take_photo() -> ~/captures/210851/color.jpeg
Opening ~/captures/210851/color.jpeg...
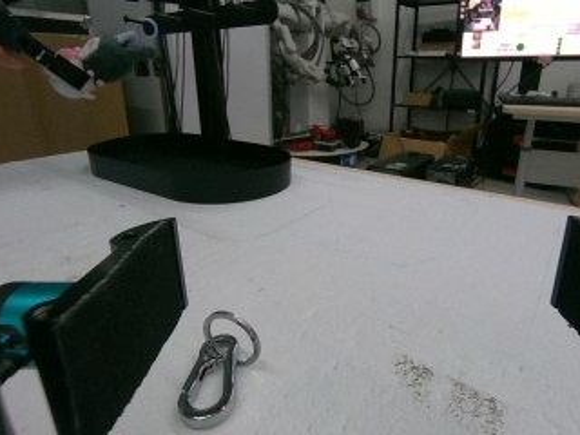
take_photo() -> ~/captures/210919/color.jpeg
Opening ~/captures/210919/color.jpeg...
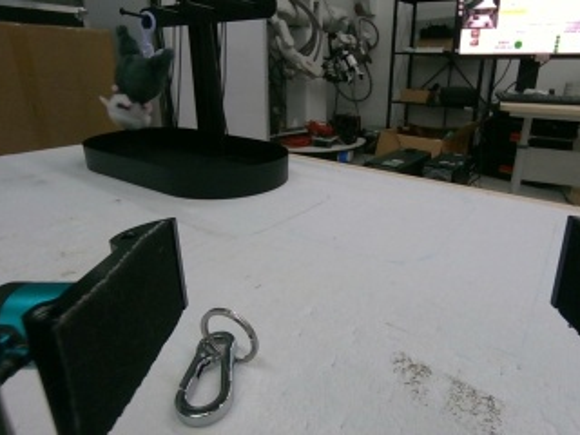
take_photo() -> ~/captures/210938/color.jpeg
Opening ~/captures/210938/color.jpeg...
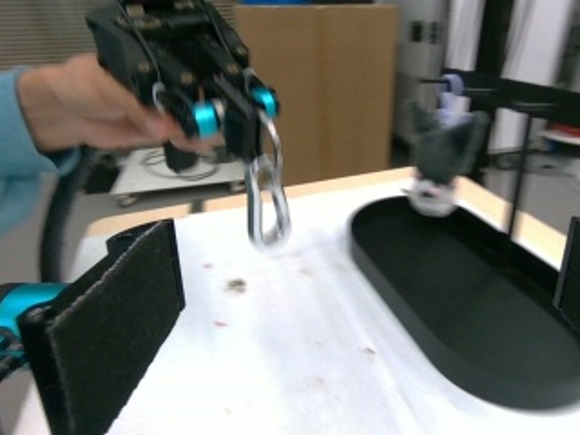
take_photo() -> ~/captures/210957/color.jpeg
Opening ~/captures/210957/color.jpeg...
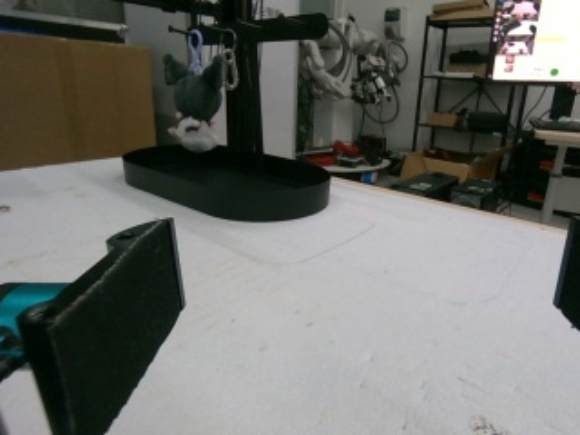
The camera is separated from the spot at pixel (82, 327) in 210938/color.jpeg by 0.06m.
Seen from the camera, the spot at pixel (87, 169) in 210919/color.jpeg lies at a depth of 0.51m.
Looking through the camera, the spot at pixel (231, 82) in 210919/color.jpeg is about 2.43m away.
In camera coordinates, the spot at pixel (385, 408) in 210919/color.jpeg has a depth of 0.16m.
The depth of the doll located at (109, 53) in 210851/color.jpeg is 0.52m.
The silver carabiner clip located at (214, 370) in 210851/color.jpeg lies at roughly 0.18m from the camera.
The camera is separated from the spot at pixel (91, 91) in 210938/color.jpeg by 0.26m.
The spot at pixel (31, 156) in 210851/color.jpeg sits 1.86m from the camera.
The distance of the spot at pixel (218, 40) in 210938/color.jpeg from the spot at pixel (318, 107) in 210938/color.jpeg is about 1.81m.
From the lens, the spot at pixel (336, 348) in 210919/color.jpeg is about 0.19m away.
